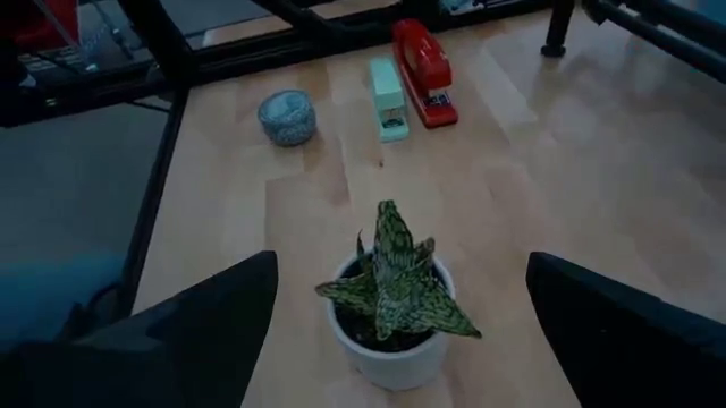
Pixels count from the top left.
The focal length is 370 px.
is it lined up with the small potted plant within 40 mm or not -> No.
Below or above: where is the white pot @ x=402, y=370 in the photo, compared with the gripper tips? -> In the photo, the white pot @ x=402, y=370 is below the gripper tips.
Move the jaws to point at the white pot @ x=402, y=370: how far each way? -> Move the gripper 10 mm right and 107 mm down.
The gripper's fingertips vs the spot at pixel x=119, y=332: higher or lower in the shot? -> The gripper's fingertips are higher in the shot.
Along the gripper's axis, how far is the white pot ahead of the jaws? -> The white pot is 68 mm ahead.
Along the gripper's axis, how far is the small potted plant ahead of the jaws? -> 61 mm in the pointing direction.
